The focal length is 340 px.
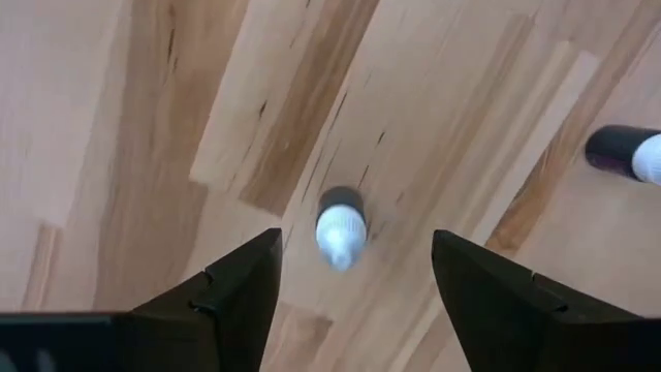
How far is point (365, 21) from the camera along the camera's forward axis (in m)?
0.12

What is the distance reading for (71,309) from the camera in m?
0.16

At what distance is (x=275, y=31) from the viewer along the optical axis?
125 millimetres

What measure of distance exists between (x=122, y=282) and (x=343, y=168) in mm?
117

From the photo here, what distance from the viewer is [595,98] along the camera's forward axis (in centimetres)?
13.1

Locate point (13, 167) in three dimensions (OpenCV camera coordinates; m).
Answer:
(-0.136, -0.009, 0.141)

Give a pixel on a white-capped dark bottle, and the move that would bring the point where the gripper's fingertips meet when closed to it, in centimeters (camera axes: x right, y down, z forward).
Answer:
(340, 229), offset (-0.8, -0.6, -0.1)

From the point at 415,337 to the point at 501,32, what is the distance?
0.457 feet

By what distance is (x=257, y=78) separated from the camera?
0.425 ft

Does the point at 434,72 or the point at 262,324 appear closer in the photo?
the point at 262,324

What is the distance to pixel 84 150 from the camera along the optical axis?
5.44 inches

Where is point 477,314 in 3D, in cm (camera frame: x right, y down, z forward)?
(3.5, 3.0, 8.1)

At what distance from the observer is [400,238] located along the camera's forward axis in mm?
149

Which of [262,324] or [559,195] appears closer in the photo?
[262,324]

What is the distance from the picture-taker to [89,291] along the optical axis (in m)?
0.16

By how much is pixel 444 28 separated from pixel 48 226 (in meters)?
0.19

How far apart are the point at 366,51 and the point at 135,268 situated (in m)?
0.14
